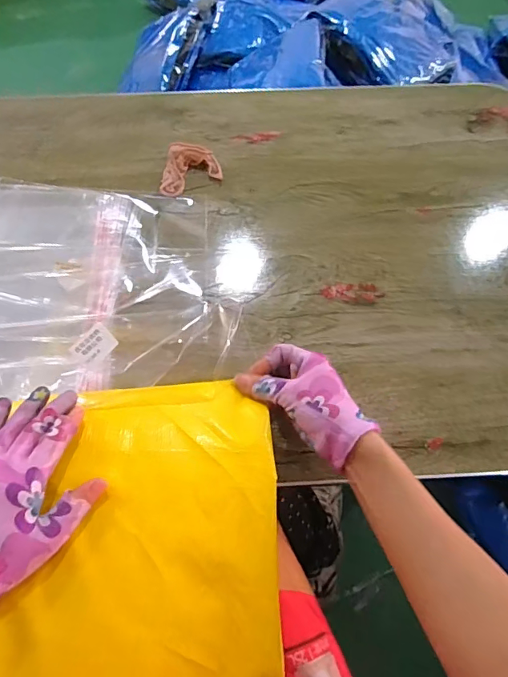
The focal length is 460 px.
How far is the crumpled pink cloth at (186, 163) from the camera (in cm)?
62.1
